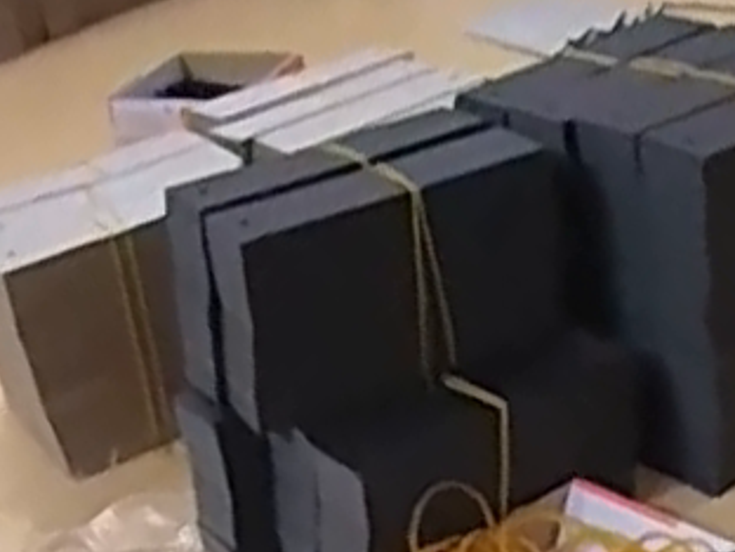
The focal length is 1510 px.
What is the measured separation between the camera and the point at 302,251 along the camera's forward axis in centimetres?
52.6

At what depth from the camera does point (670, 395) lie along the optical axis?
57.9 cm

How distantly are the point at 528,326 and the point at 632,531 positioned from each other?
8.5 centimetres

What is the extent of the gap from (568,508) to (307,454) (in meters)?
0.099

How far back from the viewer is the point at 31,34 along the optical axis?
1.260 metres

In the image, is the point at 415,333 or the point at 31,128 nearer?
the point at 415,333

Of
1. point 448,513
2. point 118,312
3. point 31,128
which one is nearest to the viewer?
point 448,513

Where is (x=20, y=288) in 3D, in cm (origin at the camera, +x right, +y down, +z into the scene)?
(-14.0, 0.5, 61.3)

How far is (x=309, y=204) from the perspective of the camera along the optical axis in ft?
1.750

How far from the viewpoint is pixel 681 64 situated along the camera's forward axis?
2.016 feet

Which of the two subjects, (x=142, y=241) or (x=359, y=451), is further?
(x=142, y=241)

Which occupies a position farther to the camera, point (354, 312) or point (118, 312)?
point (118, 312)

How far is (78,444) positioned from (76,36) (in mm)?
682

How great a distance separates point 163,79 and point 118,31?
241 mm

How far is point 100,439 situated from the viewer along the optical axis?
0.656 metres

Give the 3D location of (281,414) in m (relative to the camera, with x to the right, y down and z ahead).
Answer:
(-0.031, 0.050, 0.544)

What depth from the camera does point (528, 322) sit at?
1.853 feet

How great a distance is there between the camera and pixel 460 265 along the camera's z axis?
0.550 metres

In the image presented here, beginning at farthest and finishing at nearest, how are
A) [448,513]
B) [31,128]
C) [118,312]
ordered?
[31,128], [118,312], [448,513]

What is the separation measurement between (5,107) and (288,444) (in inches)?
27.45

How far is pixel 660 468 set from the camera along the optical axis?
58.6 cm

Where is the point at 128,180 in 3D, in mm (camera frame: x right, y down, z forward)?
(-107, -42, 680)

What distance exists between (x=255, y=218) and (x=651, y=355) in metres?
0.164
